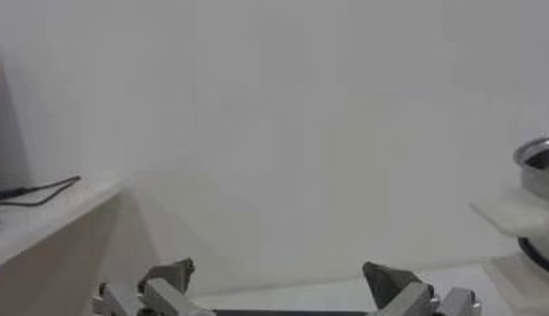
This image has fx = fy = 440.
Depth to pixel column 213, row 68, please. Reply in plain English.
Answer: The camera is separated from pixel column 213, row 68 by 64.4 cm.
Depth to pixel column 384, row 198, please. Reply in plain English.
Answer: The camera is separated from pixel column 384, row 198 by 63.5 cm.
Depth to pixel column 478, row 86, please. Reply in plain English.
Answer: The camera is separated from pixel column 478, row 86 by 60.7 cm.
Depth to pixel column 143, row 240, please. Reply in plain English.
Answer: The camera is separated from pixel column 143, row 240 by 68.9 cm.
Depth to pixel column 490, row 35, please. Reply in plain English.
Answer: The camera is separated from pixel column 490, row 35 by 59.9 cm.
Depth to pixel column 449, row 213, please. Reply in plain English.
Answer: The camera is separated from pixel column 449, row 213 by 62.7 cm.
